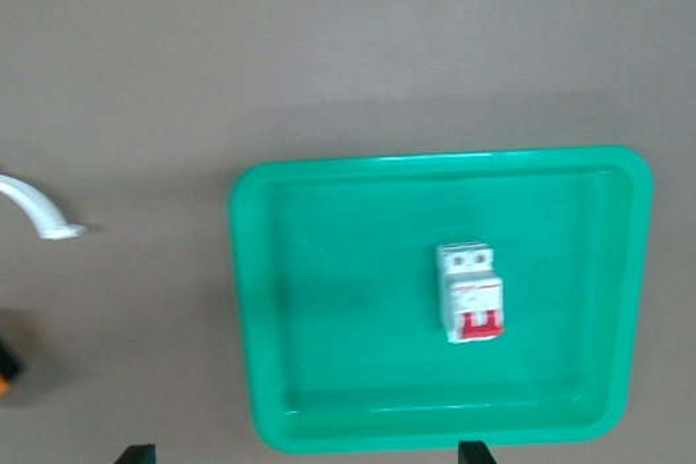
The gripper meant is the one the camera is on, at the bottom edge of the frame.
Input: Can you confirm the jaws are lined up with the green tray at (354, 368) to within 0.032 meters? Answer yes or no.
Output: no
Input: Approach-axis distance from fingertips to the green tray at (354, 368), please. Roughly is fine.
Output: 31 centimeters
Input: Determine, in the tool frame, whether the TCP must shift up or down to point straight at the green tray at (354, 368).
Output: down
